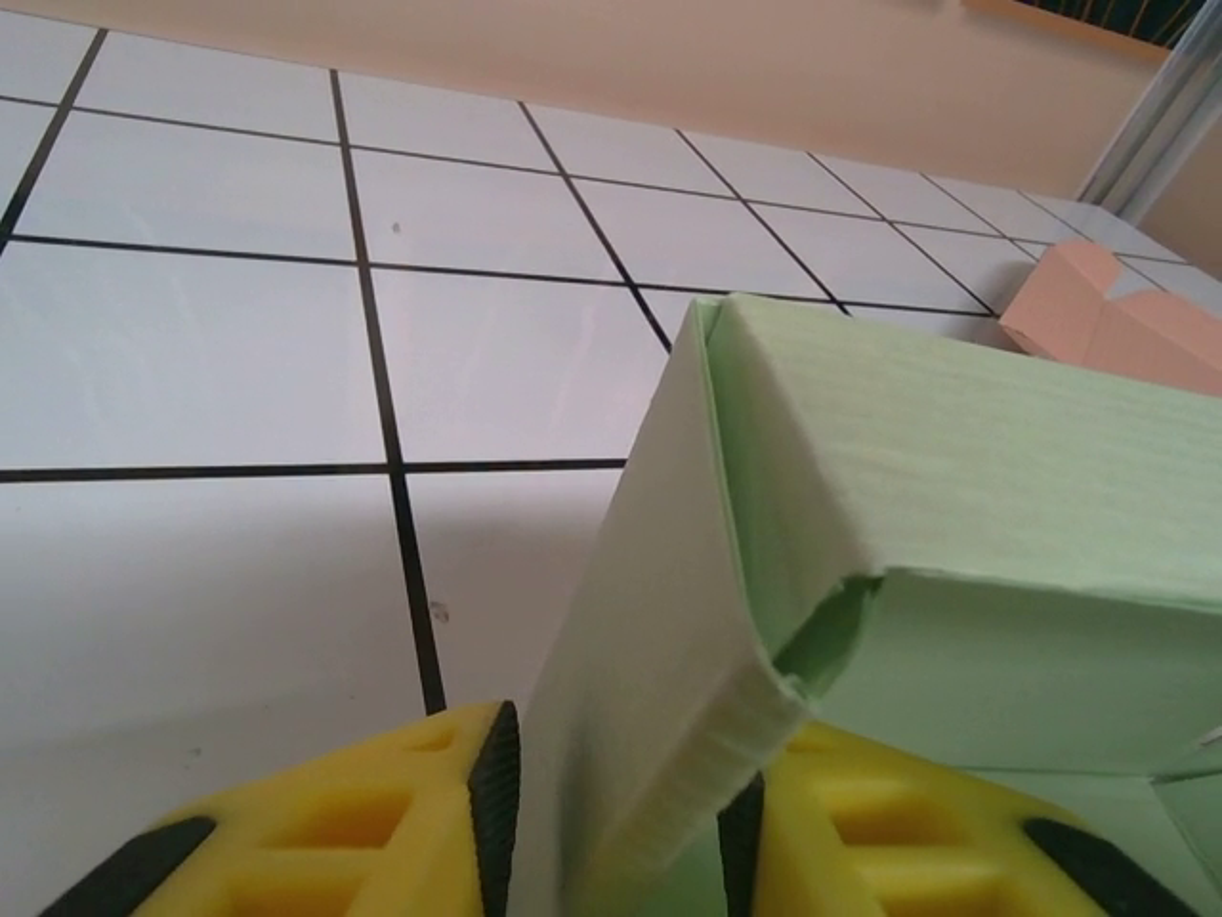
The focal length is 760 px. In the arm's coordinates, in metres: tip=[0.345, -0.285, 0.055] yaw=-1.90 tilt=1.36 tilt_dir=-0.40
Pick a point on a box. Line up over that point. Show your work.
Box: pixel (650, 629)
Going straight down, the gripper lands at: (618, 738)
Gap right in the image ≈ -0.003 m
Gap up in the image ≈ 0.001 m
Image right, in the arm's axes = (cos(yaw), sin(yaw)) = (cos(-1.90), sin(-1.90)) = (-0.323, -0.946)
Image up, in the arm's axes = (-sin(yaw), cos(yaw)) = (0.946, -0.323)
Move = gap right × image right + gap up × image up = -0.003 × (-0.323, -0.946) + 0.001 × (0.946, -0.323) = (0.002, 0.003) m
Goal = tip + move = (0.345, -0.285) + (0.002, 0.003) = (0.347, -0.282) m
Distance to move = √(0.002² + 0.003²) = 0.004 m
Lined up before the move (within 0.02 m)? 0.004 < 0.02, so yes
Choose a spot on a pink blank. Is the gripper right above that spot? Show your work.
Pink blank: pixel (1119, 325)
Going straight down, the gripper lands at: (618, 738)
Gap right in the image ≈ 0.274 m
Gap up in the image ≈ 0.287 m
Image right, in the arm's axes = (cos(yaw), sin(yaw)) = (cos(-1.90), sin(-1.90)) = (-0.323, -0.946)
Image up, in the arm's axes = (-sin(yaw), cos(yaw)) = (0.946, -0.323)
Move = gap right × image right + gap up × image up = 0.274 × (-0.323, -0.946) + 0.287 × (0.946, -0.323) = (0.183, -0.352) m
Goal = tip + move = (0.345, -0.285) + (0.183, -0.352) = (0.528, -0.637) m
Distance to move = √(0.183² + (-0.352)²) = 0.397 m
Lined up (within 0.02 m)? 0.397 ≥ 0.02, so no
